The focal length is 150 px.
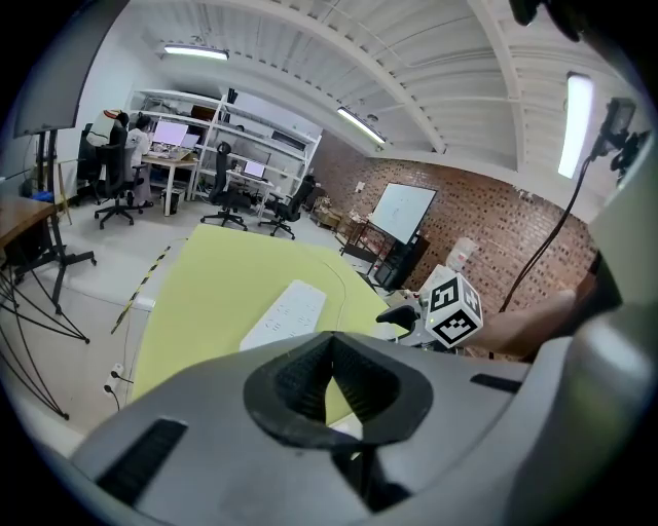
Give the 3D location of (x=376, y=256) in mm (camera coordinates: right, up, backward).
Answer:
(652, 42, -2098)

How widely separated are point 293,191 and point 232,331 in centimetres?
416.9

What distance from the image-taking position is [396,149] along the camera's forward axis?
3224 mm

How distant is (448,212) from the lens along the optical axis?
2189 millimetres

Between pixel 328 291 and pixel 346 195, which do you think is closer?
pixel 328 291

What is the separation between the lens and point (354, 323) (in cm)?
37.2

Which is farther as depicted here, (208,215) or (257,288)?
(208,215)

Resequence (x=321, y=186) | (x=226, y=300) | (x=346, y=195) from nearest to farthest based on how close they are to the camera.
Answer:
1. (x=226, y=300)
2. (x=346, y=195)
3. (x=321, y=186)

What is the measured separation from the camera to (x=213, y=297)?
0.836 ft

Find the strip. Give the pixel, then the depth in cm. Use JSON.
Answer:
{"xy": [284, 313], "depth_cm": 26.7}

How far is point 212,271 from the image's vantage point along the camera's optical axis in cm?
30.8

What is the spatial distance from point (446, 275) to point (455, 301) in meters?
2.258

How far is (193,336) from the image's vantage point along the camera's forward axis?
0.582ft

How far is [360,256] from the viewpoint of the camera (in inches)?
80.39

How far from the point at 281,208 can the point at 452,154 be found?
10.844 ft

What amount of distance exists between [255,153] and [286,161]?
0.877 meters

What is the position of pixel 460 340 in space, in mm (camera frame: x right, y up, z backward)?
(190, -119, -172)

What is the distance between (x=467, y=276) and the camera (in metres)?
1.859
